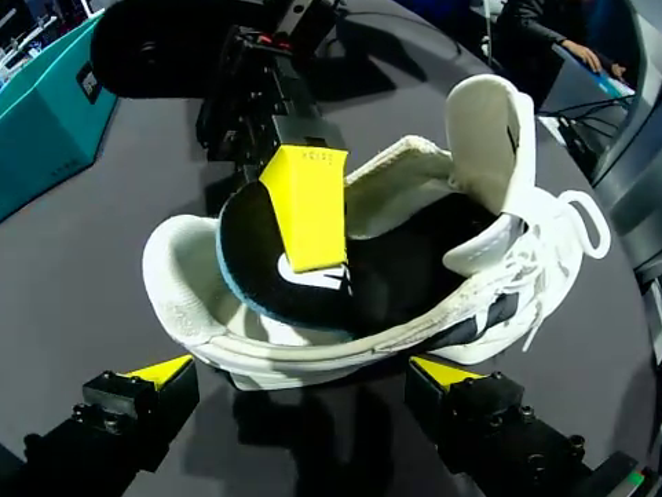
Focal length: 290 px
Estimate how far from the lens the surface at <296, 75> is. Measure in centimetres. Round it. -> The camera is separated from the surface at <296, 75> by 10 centimetres.
what depth is the surface at <335, 43> at
Measure in centimetres. Round it. -> The image puts the surface at <335, 43> at a depth of 38 centimetres.
What is the true 3D distance from the surface at <103, 185> to the surface at <296, 75>, in centimetres? Round it. -> The surface at <103, 185> and the surface at <296, 75> are 28 centimetres apart.
Distance to the surface at <358, 373> exceeds distance to the surface at <121, 380> by how much, in centimetres? Round it. -> The distance from the camera to the surface at <358, 373> minus the distance to the surface at <121, 380> comes out to 12 centimetres.
From the camera, how far is the surface at <103, 185>, in centimetres? Round it. -> The distance between the lens and the surface at <103, 185> is 25 centimetres.
